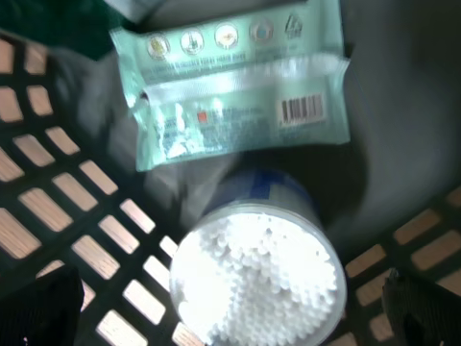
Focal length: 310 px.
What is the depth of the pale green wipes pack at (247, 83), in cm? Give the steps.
Physical span ≈ 12.9 cm
Opposite edges: (127, 102), (346, 68)
Apparent span = sqrt((346 - 127)^2 + (102 - 68)^2) = 222 px
Depth = focal length * physical span / apparent span = 310 * 12.9 / 222 = 18.0 cm
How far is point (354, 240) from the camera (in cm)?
20.1
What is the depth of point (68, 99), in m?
0.207
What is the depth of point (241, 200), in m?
0.143
